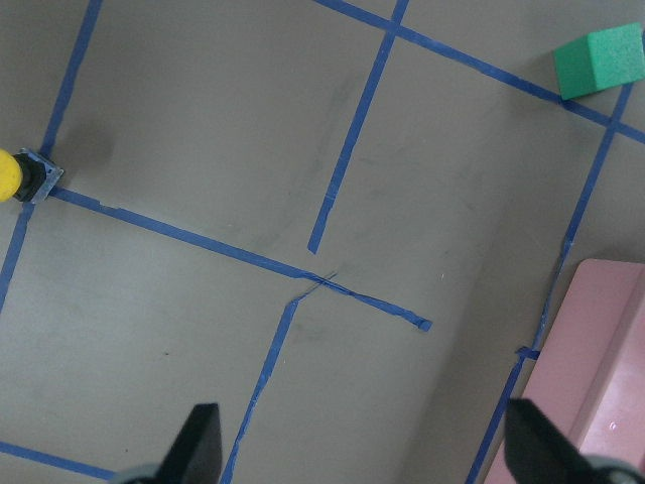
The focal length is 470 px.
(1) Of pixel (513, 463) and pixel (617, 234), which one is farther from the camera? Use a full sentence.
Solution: Of pixel (617, 234) and pixel (513, 463), the more remote from the camera is pixel (617, 234).
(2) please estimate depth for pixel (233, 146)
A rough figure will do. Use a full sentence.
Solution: Pixel (233, 146) appears at a camera distance of 0.41 m.
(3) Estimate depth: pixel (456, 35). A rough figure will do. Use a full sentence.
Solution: The range from the camera to pixel (456, 35) is 0.42 m.
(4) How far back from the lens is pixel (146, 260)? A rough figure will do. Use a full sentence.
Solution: Seen from the camera, pixel (146, 260) lies at a depth of 0.41 m.
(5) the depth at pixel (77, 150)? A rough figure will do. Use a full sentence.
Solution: The z-distance from the camera to pixel (77, 150) is 0.40 m.
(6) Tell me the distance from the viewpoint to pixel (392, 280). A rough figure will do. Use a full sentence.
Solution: From the lens, pixel (392, 280) is about 0.44 m away.
